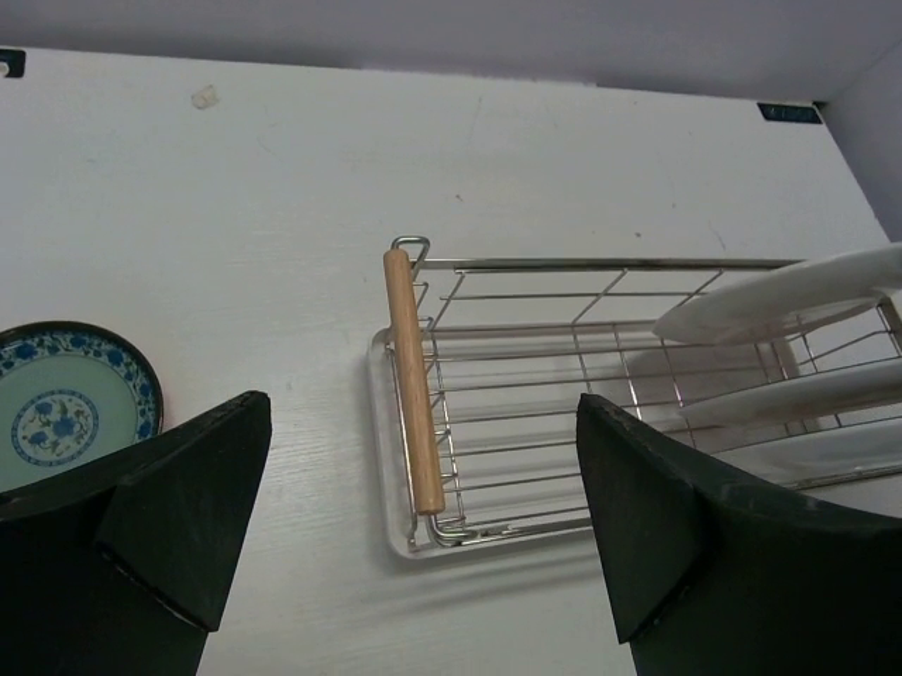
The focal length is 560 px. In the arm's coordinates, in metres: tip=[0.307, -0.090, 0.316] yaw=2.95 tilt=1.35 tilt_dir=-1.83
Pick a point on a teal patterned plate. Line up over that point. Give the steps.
Teal patterned plate: pixel (64, 409)
Spot straight below the gripper: (324, 537)
Gap right in the image ≈ -0.189 m
Gap up in the image ≈ 0.076 m
Image right, in the arm's axes = (cos(yaw), sin(yaw)) = (cos(2.95), sin(2.95)) = (-0.982, 0.190)
Image up, in the arm's axes = (-sin(yaw), cos(yaw)) = (-0.190, -0.982)
Move = gap right * image right + gap up * image up = -0.189 * (-0.982, 0.190) + 0.076 * (-0.190, -0.982) = (0.171, -0.111) m
Goal = tip + move = (0.307, -0.090) + (0.171, -0.111) = (0.478, -0.201) m
Length of the move = sqrt(0.171^2 + (-0.111)^2) = 0.204 m
Lined up to begin with (within 0.02 m)? 0.204 >= 0.02, so no
